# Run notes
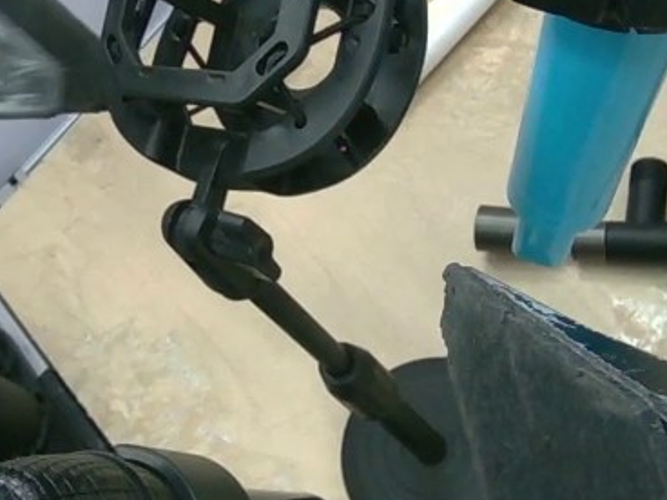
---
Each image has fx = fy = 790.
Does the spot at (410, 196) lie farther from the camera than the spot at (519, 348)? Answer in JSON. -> {"result": true}
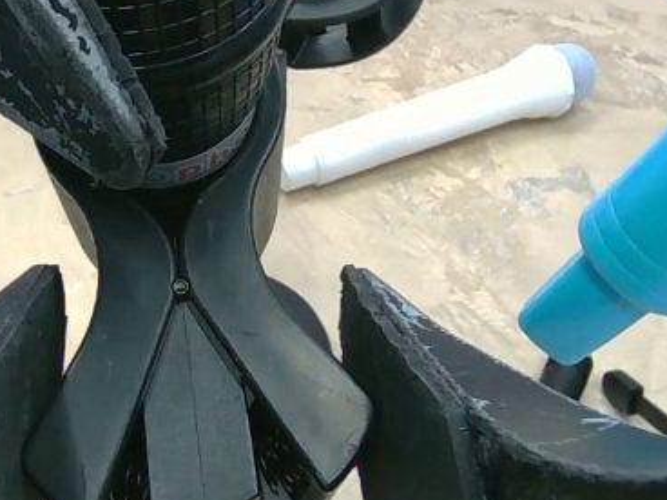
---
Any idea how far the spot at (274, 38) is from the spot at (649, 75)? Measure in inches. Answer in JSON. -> {"result_in": 22.5}
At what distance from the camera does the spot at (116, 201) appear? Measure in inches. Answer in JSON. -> {"result_in": 4.9}
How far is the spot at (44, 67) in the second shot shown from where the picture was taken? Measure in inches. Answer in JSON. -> {"result_in": 3.3}
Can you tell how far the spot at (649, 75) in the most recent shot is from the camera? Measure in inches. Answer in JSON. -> {"result_in": 24.4}
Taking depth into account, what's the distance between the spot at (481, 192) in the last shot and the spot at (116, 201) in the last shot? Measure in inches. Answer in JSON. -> {"result_in": 16.1}
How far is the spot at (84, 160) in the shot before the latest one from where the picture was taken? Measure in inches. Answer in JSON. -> {"result_in": 27.1}
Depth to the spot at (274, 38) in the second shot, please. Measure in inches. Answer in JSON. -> {"result_in": 4.4}
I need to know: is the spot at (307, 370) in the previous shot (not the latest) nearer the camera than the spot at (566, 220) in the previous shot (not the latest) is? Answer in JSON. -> {"result": false}
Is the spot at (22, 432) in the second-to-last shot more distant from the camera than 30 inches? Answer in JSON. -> {"result": false}
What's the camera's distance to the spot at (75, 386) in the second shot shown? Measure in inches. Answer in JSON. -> {"result_in": 4.5}
